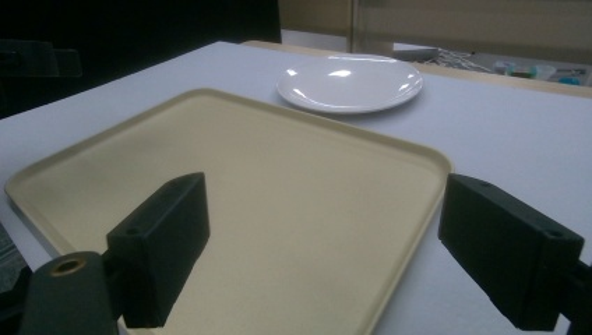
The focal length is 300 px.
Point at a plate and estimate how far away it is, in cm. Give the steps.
Pixel: (349, 83)
Edges: (277, 84), (422, 84)
Size in pixels = 422 − 277 = 145 px
Physical size ≈ 20.5 cm
Distance from the camera = focal length × physical size / size in pixels = 300 × 20.5 / 145 = 42.4 cm
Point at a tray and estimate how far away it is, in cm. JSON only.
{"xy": [265, 189], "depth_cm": 29.3}
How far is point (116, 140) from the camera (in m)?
0.381
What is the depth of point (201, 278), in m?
0.223
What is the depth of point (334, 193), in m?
0.283
